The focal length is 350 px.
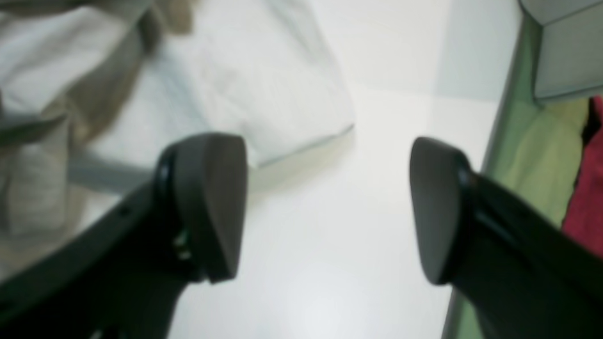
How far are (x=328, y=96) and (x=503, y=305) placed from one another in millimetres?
202

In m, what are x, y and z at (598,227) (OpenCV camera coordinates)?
(0.404, 0.079, 0.443)

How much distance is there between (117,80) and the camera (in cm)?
18.2

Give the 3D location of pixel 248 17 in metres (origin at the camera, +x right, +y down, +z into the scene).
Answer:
(-0.033, -0.096, 0.229)

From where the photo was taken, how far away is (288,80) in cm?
23.8

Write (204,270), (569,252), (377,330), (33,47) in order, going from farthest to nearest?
(377,330) > (33,47) > (204,270) > (569,252)

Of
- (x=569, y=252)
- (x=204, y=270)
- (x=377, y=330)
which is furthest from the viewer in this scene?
(x=377, y=330)

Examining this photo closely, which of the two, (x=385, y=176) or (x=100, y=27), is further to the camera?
(x=385, y=176)

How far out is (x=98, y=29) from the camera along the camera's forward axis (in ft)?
0.525

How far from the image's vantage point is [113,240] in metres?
0.068

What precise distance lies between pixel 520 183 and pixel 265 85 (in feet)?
1.001

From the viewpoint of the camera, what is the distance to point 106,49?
6.38 inches

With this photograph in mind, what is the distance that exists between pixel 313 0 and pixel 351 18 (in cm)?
3.4

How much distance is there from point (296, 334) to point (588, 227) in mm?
431

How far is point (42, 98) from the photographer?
0.490ft

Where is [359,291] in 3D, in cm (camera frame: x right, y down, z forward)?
(4.6, 9.5, 26.8)

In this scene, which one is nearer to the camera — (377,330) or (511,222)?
(511,222)

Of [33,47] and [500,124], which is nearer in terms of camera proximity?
[33,47]

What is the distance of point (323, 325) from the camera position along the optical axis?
251 mm

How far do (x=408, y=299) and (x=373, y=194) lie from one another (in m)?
0.100

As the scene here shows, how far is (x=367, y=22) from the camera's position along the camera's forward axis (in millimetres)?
277

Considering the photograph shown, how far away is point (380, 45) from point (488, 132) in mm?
158

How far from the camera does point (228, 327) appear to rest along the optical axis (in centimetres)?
21.8
